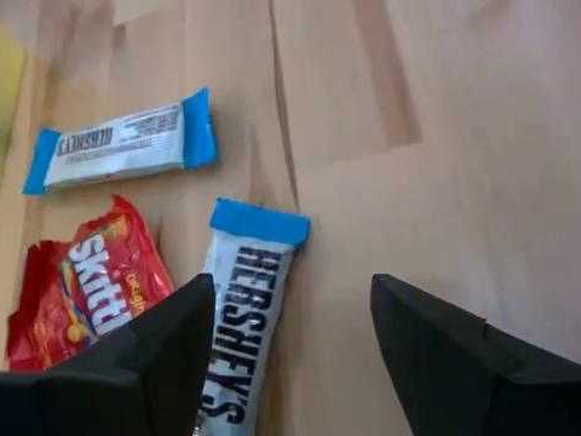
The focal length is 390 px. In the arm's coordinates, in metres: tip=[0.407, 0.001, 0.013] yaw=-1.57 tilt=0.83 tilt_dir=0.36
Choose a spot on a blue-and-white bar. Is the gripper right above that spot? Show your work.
Blue-and-white bar: at (245, 321)
Going straight down, the gripper lands at: (308, 300)
Gap right in the image ≈ -0.017 m
Gap up in the image ≈ -0.007 m
Image right, in the arm's axes = (cos(yaw), sin(yaw)) = (cos(-1.57), sin(-1.57)) = (0.001, -1.000)
Image up, in the arm's axes = (-sin(yaw), cos(yaw)) = (1.000, 0.001)
Move = gap right * image right + gap up * image up = -0.017 * (0.001, -1.000) + (-0.007) * (1.000, 0.001) = (-0.007, 0.017) m
Goal = tip + move = (0.407, 0.001) + (-0.007, 0.017) = (0.400, 0.018) m
Length of the move = sqrt((-0.007)^2 + 0.017^2) = 0.018 m
Lined up (within 0.02 m)? 0.018 < 0.02, so yes
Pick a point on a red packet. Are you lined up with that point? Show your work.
Red packet: at (92, 297)
Going straight down, the gripper lands at: (308, 300)
Gap right in the image ≈ -0.077 m
Gap up in the image ≈ 0.005 m
Image right, in the arm's axes = (cos(yaw), sin(yaw)) = (cos(-1.57), sin(-1.57)) = (0.001, -1.000)
Image up, in the arm's axes = (-sin(yaw), cos(yaw)) = (1.000, 0.001)
Move = gap right * image right + gap up * image up = -0.077 * (0.001, -1.000) + 0.005 * (1.000, 0.001) = (0.005, 0.077) m
Goal = tip + move = (0.407, 0.001) + (0.005, 0.077) = (0.412, 0.078) m
Length of the move = sqrt(0.005^2 + 0.077^2) = 0.077 m
Lined up (within 0.02 m)? 0.077 >= 0.02, so no
